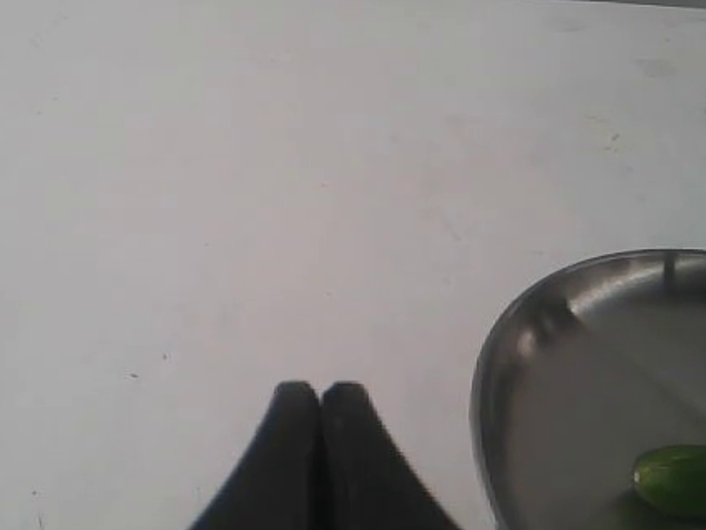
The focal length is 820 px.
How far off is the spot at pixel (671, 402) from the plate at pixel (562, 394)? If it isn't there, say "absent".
The spot at pixel (671, 402) lies at a distance from the plate at pixel (562, 394) of about 1.8in.

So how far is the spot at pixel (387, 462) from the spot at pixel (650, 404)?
Measured in 3D, the distance from the spot at pixel (387, 462) to the spot at pixel (650, 404) is 11.1in.

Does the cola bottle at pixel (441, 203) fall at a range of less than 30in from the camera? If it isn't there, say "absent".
absent

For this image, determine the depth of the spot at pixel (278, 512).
Seen from the camera, the spot at pixel (278, 512) lies at a depth of 3.2in.

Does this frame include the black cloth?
no

